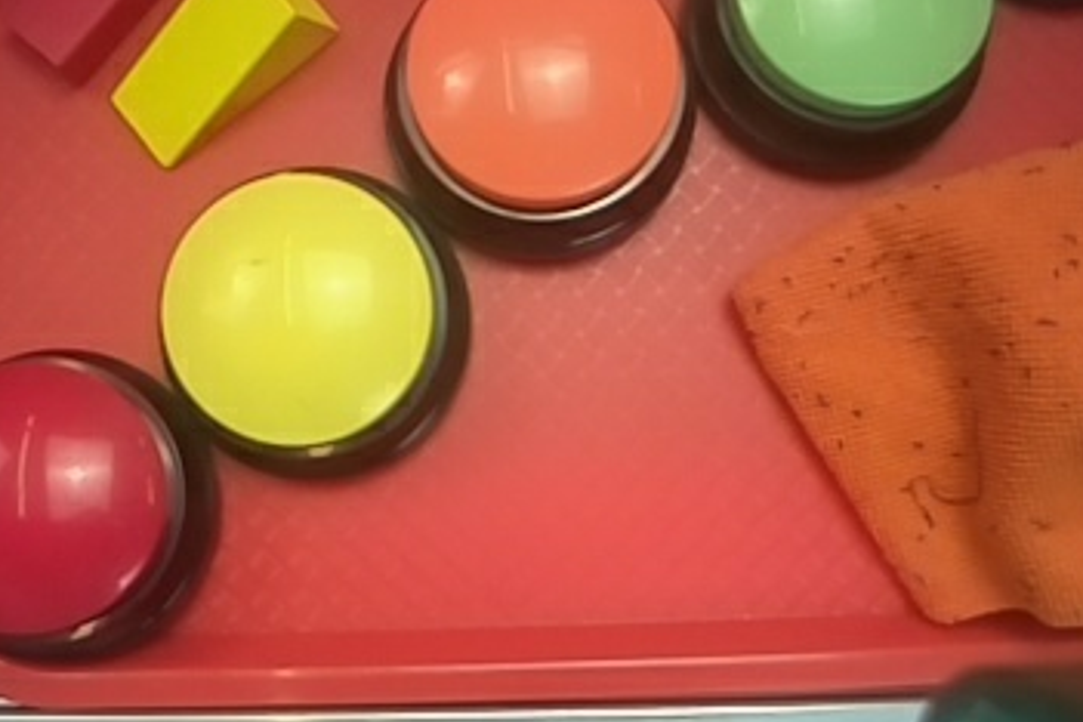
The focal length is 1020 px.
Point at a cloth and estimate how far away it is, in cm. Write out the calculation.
Position in the image: (973, 384)
Endpoints: (944, 622), (955, 177)
Span in the image = sqrt((955 - 944)^2 + (622 - 177)^2) = 445 px
Actual span ≈ 12.1 cm
Depth = focal length * actual span / span in the image = 1020 * 12.1 / 445 = 27.7 cm
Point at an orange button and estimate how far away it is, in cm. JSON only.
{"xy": [538, 75], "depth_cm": 26.1}
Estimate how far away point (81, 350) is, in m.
0.297
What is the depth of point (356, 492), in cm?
29.7
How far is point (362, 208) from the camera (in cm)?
26.4
